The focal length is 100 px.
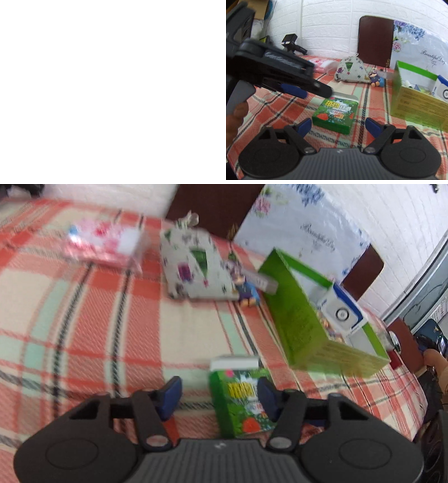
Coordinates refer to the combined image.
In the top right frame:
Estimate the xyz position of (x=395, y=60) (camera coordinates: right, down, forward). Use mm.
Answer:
(269, -169, 426)

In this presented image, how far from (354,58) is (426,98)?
24.2 centimetres

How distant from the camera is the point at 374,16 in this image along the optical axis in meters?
0.363

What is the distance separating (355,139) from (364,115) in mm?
55

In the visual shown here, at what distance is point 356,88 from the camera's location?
0.261 m

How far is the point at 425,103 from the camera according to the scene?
0.446 feet

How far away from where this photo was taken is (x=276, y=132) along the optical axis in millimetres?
73

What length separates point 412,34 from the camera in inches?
12.78

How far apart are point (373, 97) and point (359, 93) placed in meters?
0.035

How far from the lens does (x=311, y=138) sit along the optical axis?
0.138m

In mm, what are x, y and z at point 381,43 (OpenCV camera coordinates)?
(196, -249, 414)

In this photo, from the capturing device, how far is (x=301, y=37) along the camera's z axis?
0.559 m

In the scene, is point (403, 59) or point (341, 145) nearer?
point (341, 145)

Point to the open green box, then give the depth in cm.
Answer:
(419, 99), 13.9 cm

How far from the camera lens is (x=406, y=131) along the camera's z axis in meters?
0.072

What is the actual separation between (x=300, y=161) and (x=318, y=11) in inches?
26.07

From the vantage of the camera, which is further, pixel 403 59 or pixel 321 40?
pixel 321 40

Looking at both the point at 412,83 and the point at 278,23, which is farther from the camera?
the point at 278,23
